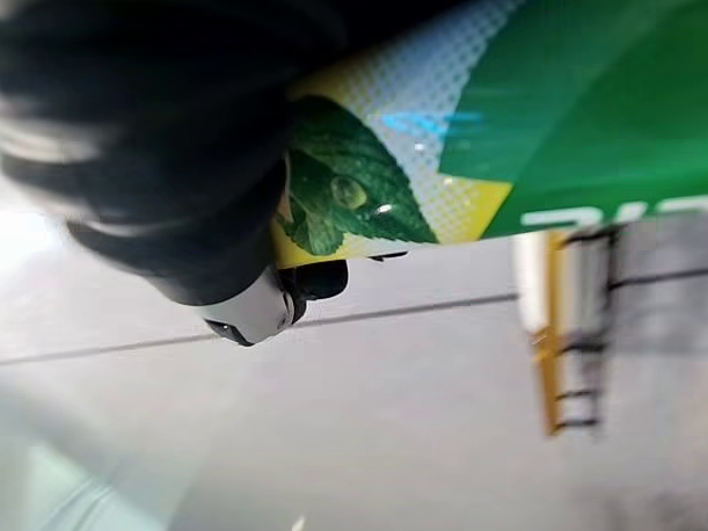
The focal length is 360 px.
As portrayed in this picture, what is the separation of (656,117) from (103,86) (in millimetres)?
80

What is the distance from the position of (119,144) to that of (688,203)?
0.306 feet

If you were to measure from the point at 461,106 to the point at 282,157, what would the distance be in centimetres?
3.5

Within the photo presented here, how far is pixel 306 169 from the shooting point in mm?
77

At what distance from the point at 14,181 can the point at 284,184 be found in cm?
4.6

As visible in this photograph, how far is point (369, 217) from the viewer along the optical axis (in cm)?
7.8

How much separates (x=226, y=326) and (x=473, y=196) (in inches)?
2.48

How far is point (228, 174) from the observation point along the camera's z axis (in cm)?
6.5

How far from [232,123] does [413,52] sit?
0.03 metres

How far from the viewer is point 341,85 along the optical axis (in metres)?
0.07

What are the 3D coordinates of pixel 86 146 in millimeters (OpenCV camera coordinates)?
(-41, -18, 56)

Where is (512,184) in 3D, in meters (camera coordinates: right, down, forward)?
(0.028, -0.014, 0.066)

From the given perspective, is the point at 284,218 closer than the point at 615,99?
No

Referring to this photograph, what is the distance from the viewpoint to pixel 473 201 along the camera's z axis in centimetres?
6.9

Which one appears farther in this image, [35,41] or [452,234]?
[452,234]

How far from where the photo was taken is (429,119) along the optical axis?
0.07m

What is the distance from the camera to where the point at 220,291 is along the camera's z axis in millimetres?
78

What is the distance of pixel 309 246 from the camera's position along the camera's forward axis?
0.284ft

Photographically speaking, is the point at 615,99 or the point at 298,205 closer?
the point at 615,99

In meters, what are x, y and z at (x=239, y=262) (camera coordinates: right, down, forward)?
(-0.024, -0.001, 0.077)

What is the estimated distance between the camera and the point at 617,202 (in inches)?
2.53
